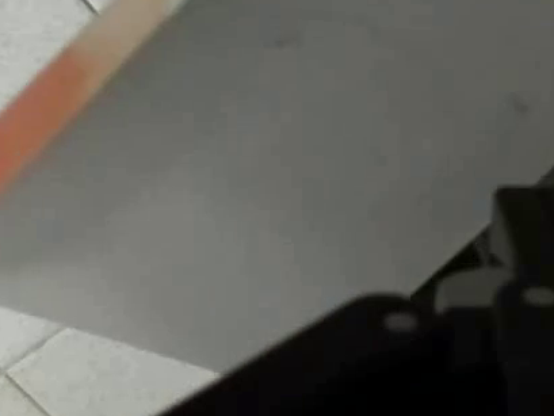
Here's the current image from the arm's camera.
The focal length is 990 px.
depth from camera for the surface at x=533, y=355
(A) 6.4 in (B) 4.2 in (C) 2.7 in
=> (B) 4.2 in
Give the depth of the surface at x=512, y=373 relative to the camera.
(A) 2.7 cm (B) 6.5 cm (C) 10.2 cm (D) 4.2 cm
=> (C) 10.2 cm
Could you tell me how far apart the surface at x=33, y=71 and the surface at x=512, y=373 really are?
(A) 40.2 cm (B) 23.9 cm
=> (B) 23.9 cm
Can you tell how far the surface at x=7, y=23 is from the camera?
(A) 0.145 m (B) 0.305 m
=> (B) 0.305 m
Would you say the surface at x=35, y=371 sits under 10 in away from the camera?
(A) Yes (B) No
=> (B) No
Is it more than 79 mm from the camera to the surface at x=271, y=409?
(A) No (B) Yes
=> (B) Yes
